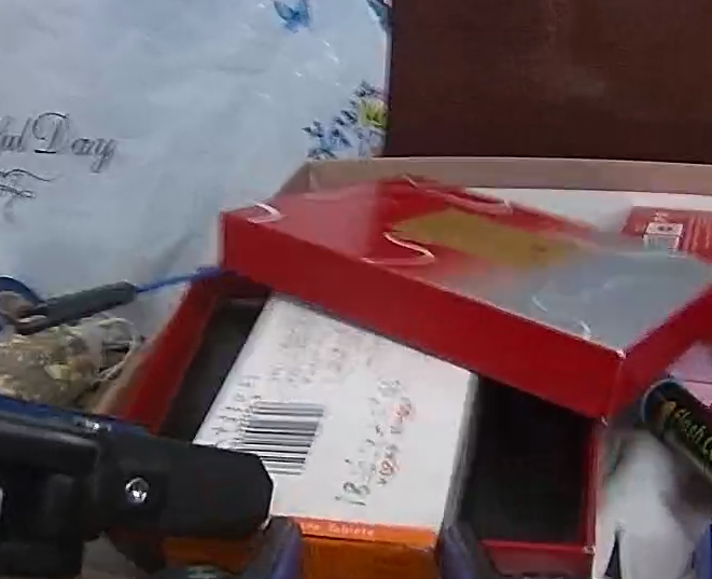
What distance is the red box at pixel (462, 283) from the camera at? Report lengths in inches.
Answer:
Around 8.4 in.
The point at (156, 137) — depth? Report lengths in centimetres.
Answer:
The point at (156, 137) sits about 43.4 cm away.
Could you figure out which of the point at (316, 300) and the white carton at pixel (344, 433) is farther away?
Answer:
That would be the point at (316, 300).
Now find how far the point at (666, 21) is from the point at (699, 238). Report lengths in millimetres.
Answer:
It's about 125 mm.
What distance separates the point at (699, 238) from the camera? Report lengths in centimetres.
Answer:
30.3 cm.
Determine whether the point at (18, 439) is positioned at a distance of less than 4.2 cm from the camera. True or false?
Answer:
False.
